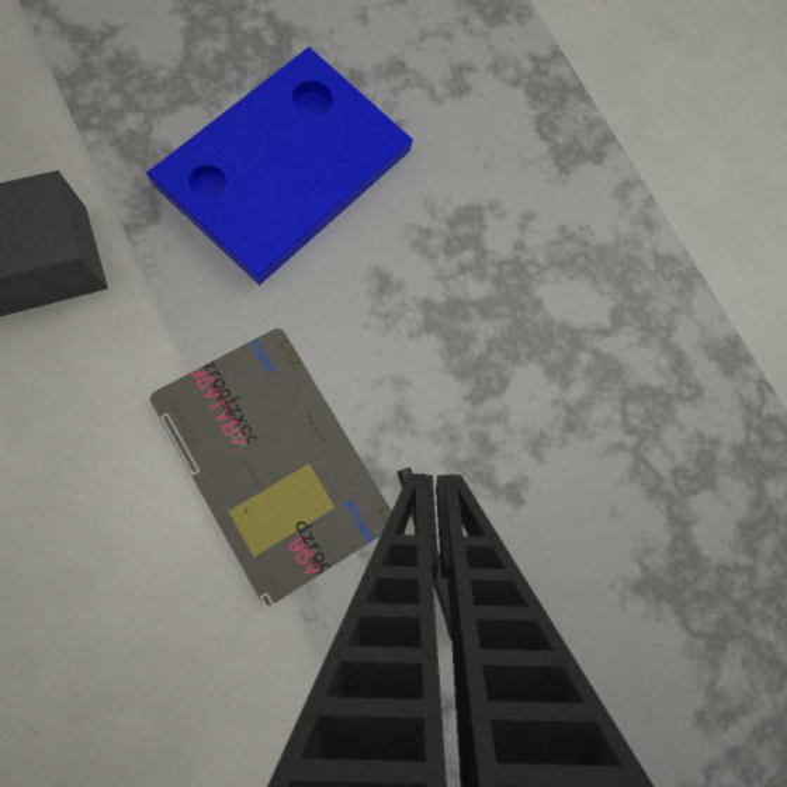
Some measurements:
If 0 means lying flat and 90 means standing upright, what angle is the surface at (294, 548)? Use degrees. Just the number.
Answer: 0
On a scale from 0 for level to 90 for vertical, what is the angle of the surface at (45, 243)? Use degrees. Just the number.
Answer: 0
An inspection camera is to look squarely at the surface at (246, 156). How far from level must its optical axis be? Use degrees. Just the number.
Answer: 90
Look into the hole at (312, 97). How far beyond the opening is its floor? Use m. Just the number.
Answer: 0.007
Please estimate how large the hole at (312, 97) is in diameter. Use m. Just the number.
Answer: 0.016
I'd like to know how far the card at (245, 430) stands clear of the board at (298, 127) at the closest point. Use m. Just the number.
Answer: 0.019
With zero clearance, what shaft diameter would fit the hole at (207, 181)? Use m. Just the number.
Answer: 0.014
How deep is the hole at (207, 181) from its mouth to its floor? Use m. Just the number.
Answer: 0.006
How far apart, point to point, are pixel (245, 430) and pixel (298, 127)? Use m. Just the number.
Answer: 0.122
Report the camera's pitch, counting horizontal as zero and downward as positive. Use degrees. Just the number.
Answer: 75
